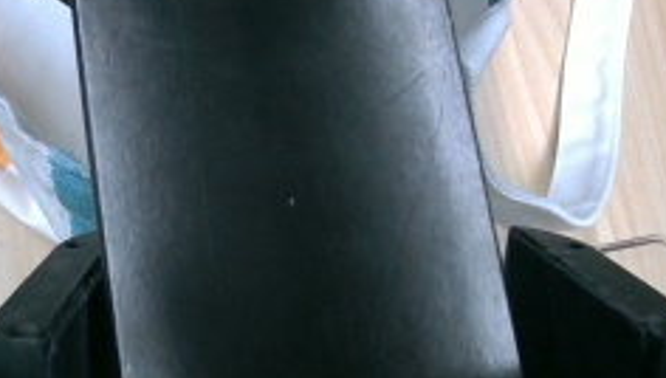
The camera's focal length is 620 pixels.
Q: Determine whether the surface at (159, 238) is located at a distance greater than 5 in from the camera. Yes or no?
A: No
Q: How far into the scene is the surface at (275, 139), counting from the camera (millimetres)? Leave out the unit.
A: 67
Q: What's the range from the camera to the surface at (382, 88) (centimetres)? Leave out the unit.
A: 7
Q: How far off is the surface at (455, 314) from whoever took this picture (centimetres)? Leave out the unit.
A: 7
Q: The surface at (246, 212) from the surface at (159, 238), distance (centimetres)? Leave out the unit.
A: 1
